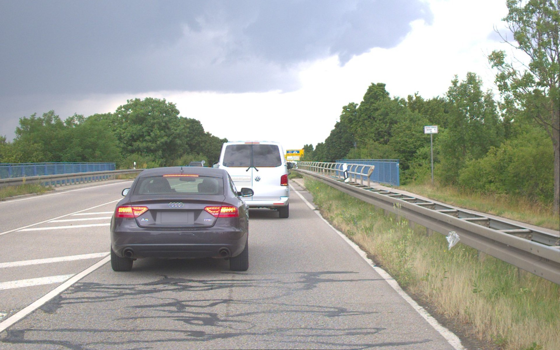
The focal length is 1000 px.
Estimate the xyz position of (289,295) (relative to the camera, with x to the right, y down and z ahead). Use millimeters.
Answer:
(128, 1385, 11224)

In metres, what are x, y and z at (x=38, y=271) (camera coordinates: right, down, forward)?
(-3.25, 1.34, 13.55)

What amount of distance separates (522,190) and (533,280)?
69.1 ft

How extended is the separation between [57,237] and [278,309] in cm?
988

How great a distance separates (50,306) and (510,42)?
1905 cm

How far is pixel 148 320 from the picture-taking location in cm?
945

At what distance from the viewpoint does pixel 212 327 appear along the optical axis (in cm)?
910

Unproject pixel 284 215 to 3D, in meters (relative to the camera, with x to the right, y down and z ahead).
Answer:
(0.15, 1.08, 24.51)

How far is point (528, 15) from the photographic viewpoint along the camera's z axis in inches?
1034

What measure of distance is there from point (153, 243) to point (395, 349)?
500 cm

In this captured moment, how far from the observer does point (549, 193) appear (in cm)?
2884

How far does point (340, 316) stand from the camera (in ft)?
32.0

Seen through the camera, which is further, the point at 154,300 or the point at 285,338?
the point at 154,300

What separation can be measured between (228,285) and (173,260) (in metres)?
1.13

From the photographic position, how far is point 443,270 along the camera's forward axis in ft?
38.3

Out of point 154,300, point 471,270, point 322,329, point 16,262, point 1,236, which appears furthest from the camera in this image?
point 1,236

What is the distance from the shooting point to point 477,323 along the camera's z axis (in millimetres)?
8735

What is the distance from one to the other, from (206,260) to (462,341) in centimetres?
511

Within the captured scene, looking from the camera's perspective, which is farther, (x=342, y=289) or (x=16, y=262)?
(x=16, y=262)

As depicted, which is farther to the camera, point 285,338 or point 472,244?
point 472,244

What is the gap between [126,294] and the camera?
11343 mm

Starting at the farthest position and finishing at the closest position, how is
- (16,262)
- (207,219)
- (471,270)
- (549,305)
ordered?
(16,262), (207,219), (471,270), (549,305)

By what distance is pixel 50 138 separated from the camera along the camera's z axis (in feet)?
235
